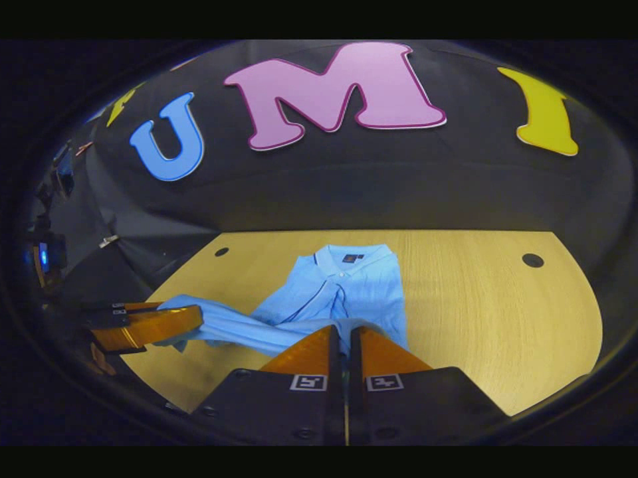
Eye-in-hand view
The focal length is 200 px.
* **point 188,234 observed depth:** 71.0 cm.
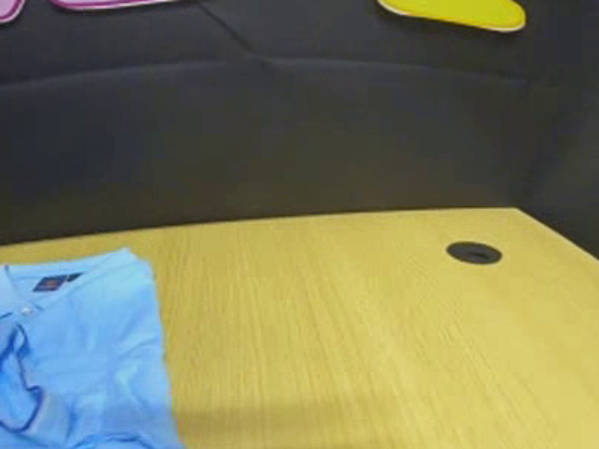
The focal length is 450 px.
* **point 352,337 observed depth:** 31.4 cm.
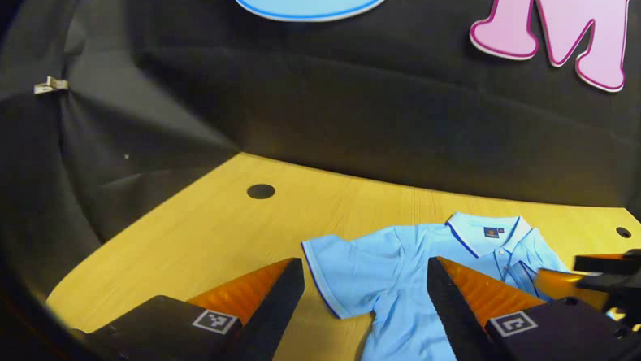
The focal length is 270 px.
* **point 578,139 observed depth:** 30.3 cm.
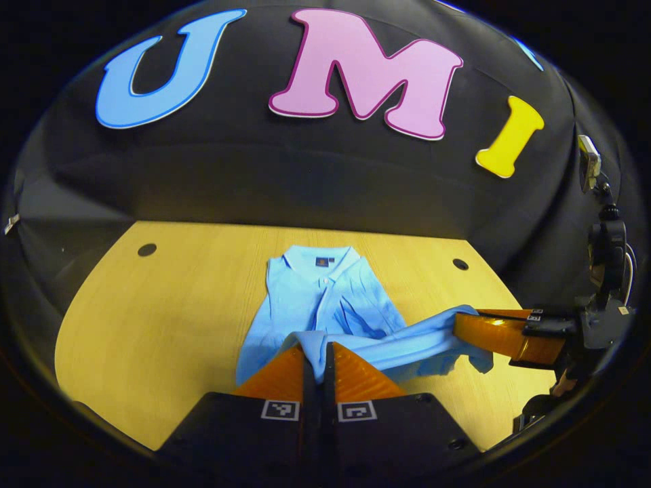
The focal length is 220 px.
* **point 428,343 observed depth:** 14.5 cm.
